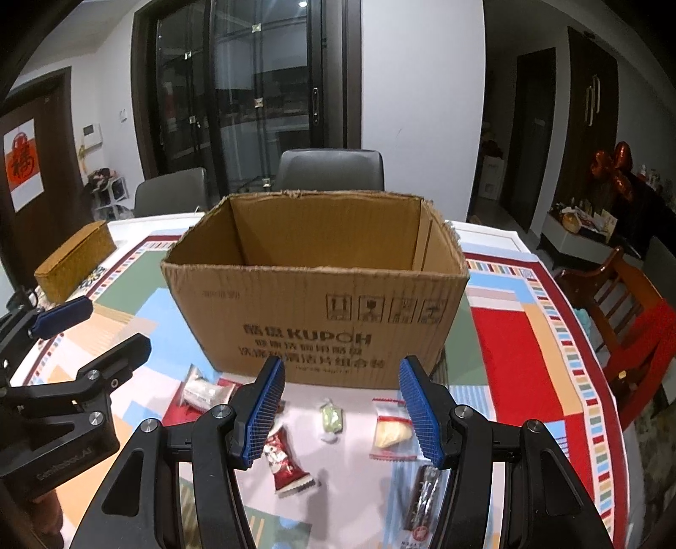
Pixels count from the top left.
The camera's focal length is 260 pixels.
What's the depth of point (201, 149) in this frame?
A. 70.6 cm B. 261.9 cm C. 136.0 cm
C
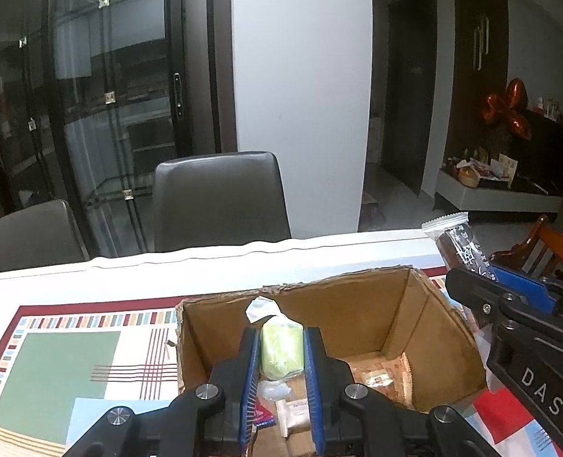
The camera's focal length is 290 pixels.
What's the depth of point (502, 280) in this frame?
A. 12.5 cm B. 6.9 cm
A
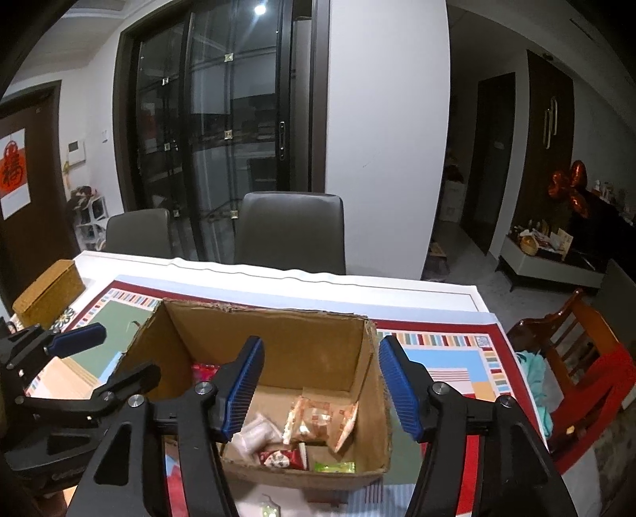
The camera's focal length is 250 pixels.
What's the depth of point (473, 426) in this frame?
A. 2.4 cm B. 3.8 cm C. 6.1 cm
C
